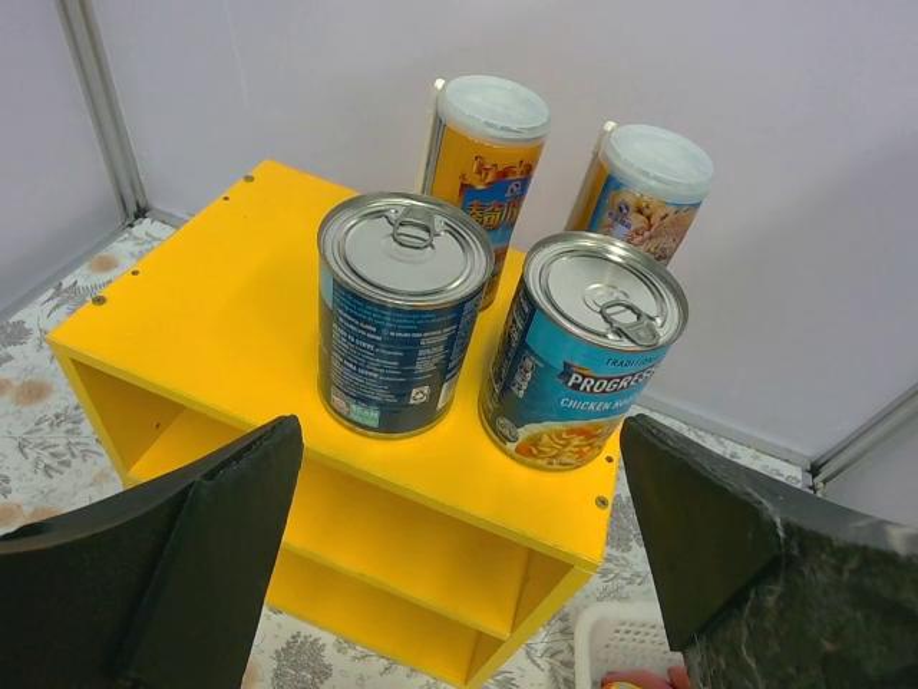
Prompt: depth of the tall picture-labelled can at x=489, y=129
I need it in centimeters. Answer in JSON.
Response: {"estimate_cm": 30.3}

Prompt: Tell me the width of the small can at x=406, y=261 in the real world. I need it in centimeters. Answer in JSON.
Response: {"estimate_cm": 7.8}

Prompt: What would the small can at x=406, y=261 measure tip to tip? I need it in centimeters. Answer in JSON.
Response: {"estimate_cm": 13.4}

